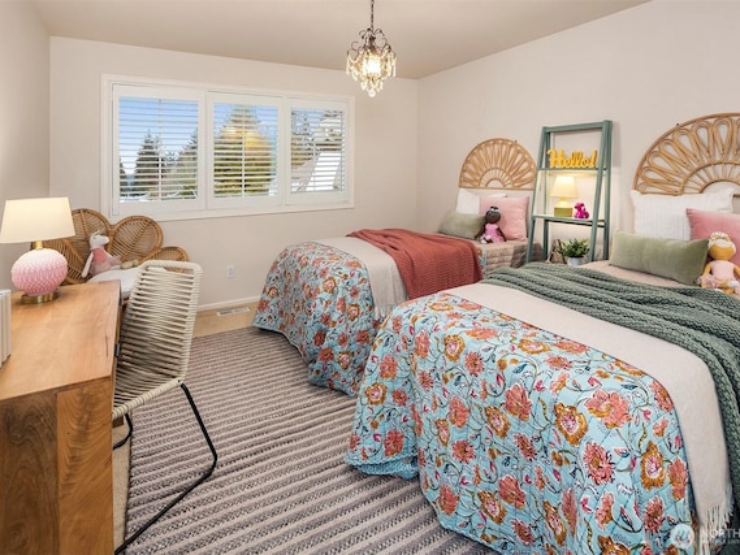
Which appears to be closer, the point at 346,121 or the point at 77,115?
the point at 77,115

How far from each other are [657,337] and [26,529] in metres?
1.95

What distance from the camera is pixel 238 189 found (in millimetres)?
4826

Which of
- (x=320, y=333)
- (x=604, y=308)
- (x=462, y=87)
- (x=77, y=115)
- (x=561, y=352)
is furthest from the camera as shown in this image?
(x=462, y=87)

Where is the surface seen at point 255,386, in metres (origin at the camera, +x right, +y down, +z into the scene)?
(-0.73, 0.70, 3.04)

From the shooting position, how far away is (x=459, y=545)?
1.73 meters

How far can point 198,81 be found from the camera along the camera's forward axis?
176 inches

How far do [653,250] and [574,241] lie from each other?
1.18 metres

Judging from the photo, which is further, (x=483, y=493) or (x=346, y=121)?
(x=346, y=121)

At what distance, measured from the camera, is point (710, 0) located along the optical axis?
2.97 metres

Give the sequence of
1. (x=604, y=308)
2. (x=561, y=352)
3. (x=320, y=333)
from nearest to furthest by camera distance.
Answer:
(x=561, y=352) < (x=604, y=308) < (x=320, y=333)

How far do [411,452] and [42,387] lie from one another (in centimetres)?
142

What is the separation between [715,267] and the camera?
249 centimetres

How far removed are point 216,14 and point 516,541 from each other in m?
3.69

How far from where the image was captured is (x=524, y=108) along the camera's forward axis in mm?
4303

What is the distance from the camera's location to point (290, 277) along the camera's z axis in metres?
3.72

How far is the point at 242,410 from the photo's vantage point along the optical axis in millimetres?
2732

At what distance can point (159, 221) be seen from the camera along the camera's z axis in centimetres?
445

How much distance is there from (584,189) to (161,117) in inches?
149

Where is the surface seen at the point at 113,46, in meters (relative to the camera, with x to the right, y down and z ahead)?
(-2.20, -1.99, 4.11)

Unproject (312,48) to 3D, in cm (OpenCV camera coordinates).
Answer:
(-52, -207, 432)

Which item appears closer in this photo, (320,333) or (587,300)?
(587,300)

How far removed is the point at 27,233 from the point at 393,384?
182cm
